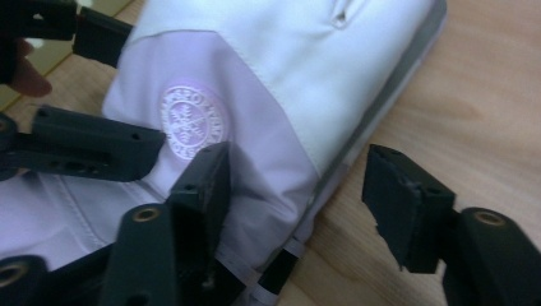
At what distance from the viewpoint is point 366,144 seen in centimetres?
13.4

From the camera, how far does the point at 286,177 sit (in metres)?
0.095

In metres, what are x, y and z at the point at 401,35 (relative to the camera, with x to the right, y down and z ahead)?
(0.046, -0.041, 0.097)

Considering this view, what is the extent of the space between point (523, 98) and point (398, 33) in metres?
0.081

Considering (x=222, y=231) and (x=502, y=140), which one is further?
(x=502, y=140)

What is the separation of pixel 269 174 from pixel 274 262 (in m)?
0.033

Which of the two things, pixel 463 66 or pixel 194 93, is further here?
pixel 463 66

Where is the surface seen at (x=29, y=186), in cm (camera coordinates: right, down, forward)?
(-11.2, 1.6, 12.8)

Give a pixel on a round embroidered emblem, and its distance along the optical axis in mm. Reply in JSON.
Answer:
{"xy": [192, 120], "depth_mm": 103}

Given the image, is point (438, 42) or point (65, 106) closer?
point (438, 42)

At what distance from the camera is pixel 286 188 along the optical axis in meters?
0.089

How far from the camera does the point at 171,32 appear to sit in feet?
0.321

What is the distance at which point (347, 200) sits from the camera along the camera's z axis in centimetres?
12.5

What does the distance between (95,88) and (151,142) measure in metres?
0.136

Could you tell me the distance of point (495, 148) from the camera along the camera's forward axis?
0.122 metres

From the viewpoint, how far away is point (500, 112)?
0.128 meters

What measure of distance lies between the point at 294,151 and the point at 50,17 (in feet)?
0.415

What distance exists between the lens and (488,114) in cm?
12.8
